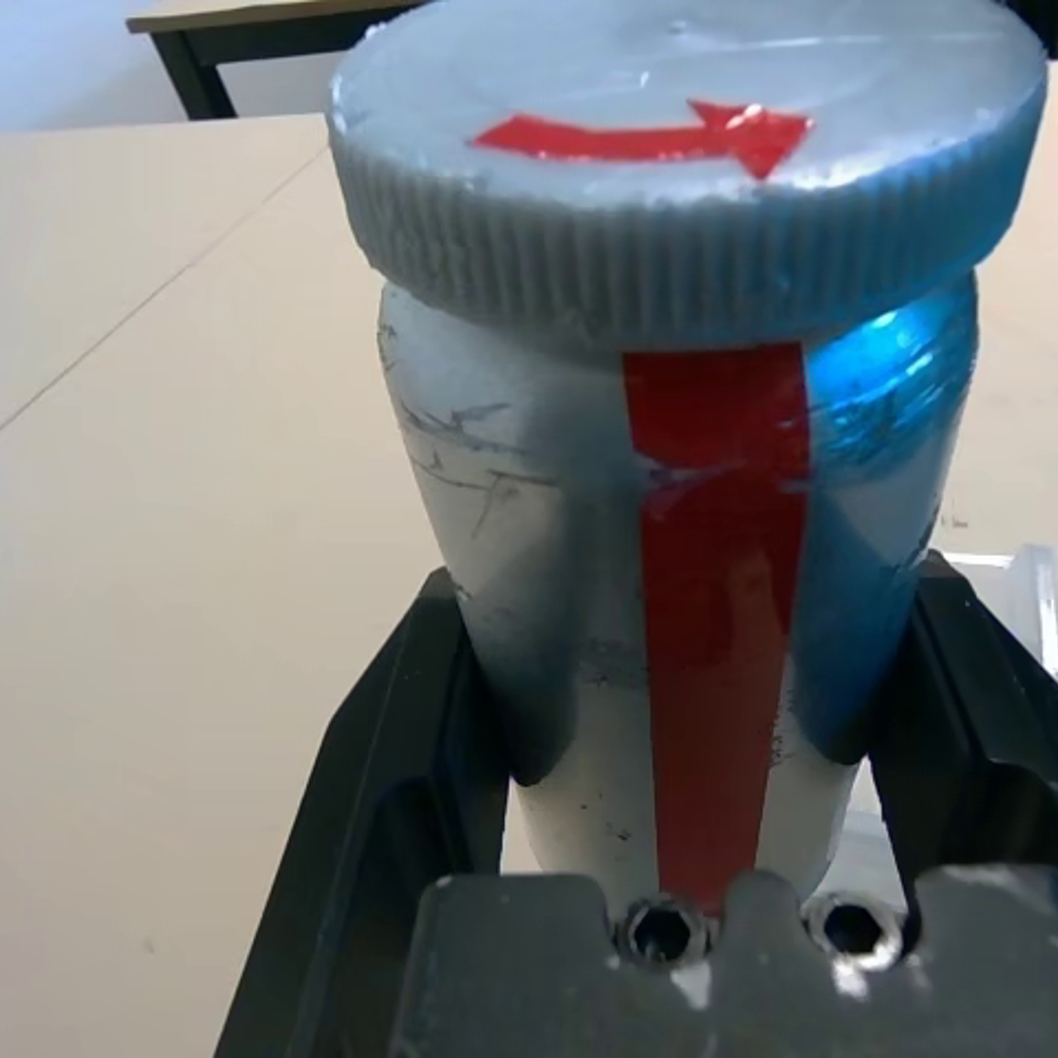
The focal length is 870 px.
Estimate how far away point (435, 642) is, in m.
0.103
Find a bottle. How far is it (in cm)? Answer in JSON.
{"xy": [552, 554], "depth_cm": 7.9}
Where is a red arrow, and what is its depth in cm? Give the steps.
Location: (649, 137)
Endpoints: (510, 119), (799, 146)
Size in pixels = sqrt((799 - 510)^2 + (146 - 119)^2) = 290 px
Actual size ≈ 2.1 cm
Distance = focal length * actual size / size in pixels = 870 * 2.1 / 290 = 6.3 cm
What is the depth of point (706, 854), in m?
0.109
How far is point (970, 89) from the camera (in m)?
0.063
